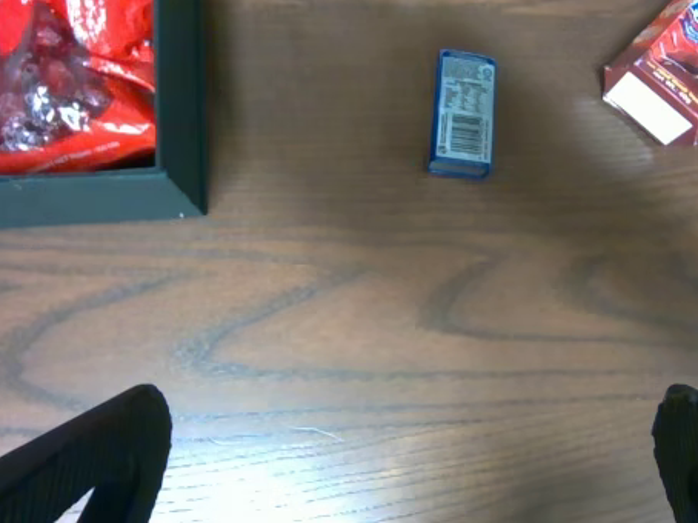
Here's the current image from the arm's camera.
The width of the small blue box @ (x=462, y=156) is 3.8 cm.
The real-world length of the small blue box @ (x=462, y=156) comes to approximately 7.9 cm.
